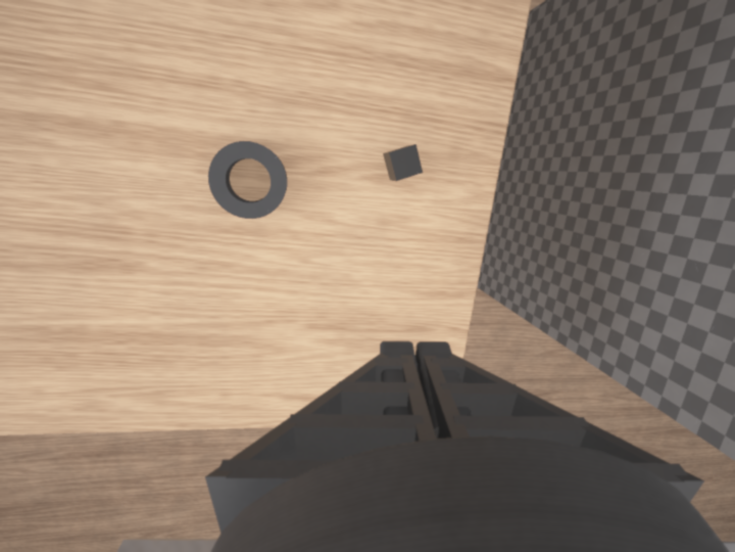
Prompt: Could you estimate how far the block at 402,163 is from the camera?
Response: 289 mm.

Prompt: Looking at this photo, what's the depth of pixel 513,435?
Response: Depth: 64 mm.

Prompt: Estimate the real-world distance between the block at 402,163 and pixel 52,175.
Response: 255 mm

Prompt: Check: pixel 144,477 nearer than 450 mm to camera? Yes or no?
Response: no

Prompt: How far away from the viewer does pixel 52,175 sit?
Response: It's about 269 mm away.

